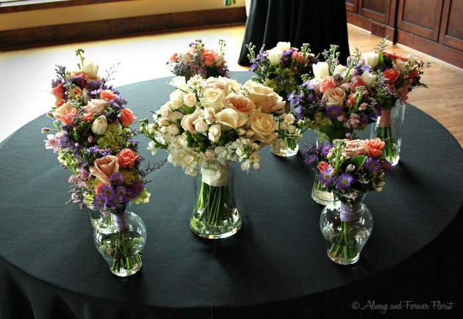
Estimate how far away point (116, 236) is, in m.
1.236
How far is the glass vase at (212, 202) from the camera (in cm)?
135.7
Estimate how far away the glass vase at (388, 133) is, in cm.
166.7
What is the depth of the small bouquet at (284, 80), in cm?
171.0
